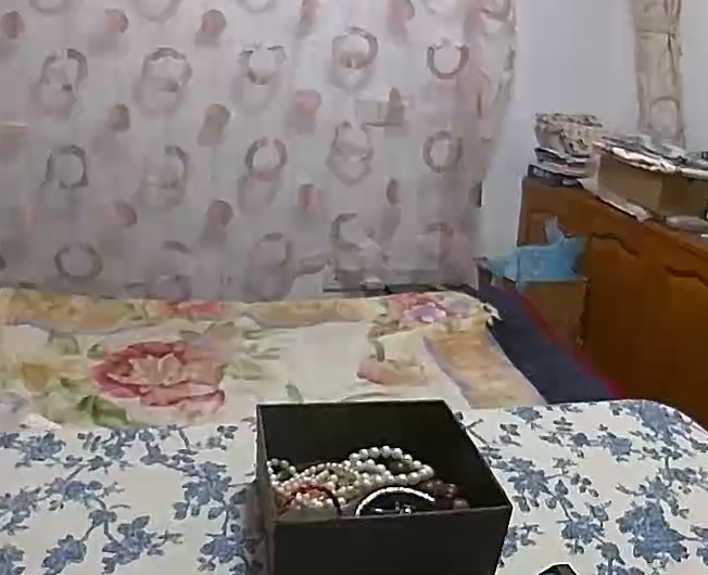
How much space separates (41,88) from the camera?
1.918 meters

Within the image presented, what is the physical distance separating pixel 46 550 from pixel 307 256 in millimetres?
2015

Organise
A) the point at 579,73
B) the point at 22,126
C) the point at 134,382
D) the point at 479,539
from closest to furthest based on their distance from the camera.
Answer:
the point at 479,539 < the point at 134,382 < the point at 22,126 < the point at 579,73

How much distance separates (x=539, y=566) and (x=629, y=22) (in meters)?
2.507

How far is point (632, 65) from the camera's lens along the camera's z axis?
7.637 ft

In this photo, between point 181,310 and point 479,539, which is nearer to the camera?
point 479,539

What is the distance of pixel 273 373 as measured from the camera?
1256mm

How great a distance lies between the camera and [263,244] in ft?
7.496

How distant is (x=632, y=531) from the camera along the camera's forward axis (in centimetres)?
40.8

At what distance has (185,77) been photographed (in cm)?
205.2

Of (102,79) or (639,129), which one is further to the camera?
(639,129)

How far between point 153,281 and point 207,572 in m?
1.966

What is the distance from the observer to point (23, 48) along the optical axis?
73.22 inches

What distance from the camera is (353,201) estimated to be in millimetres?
2321

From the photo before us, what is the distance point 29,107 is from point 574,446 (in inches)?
78.21

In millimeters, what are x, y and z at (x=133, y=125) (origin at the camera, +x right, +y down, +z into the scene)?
(-696, -543, 2044)

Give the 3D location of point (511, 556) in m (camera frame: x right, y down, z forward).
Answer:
(0.101, 0.160, 0.379)

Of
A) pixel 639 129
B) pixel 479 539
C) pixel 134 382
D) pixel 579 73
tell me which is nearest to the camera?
pixel 479 539

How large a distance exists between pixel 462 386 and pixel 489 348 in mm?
202

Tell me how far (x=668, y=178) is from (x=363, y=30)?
1086mm

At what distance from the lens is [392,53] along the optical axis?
7.225 feet

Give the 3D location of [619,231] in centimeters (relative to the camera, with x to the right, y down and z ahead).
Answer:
(82.3, -19.2, 195.6)
